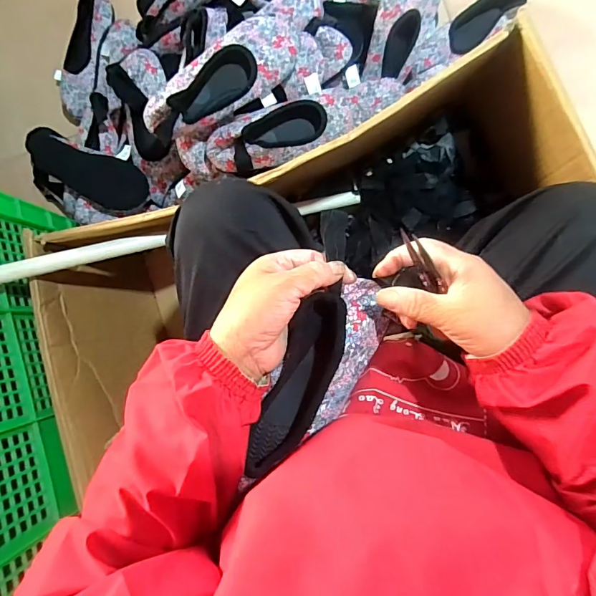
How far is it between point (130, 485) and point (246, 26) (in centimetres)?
61.9

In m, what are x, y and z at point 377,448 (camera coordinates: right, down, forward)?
(0.052, 0.098, 0.275)

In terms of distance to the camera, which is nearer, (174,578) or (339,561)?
(339,561)

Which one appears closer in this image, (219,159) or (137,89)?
(219,159)

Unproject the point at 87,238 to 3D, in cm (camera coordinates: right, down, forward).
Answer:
(-30.6, -8.7, 61.1)

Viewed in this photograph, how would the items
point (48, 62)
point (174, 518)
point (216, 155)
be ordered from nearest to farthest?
point (174, 518), point (216, 155), point (48, 62)

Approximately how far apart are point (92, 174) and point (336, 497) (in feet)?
2.45

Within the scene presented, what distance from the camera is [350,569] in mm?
187

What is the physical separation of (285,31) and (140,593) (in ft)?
2.26

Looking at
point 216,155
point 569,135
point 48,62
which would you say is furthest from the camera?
point 48,62

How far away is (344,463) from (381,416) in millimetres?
131

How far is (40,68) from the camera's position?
100.3 cm

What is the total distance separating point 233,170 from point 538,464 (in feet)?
1.75

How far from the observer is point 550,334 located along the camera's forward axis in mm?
294

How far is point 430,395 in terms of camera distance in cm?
41.7

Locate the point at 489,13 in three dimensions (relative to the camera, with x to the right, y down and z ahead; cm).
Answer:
(34.8, -51.7, 76.2)

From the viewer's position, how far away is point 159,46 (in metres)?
0.75

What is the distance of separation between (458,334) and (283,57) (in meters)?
0.52

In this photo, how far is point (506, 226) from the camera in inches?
19.82

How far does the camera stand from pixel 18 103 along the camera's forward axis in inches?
39.37

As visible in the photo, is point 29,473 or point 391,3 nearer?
point 29,473

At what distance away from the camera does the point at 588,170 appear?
508mm

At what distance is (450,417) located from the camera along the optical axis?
0.41m
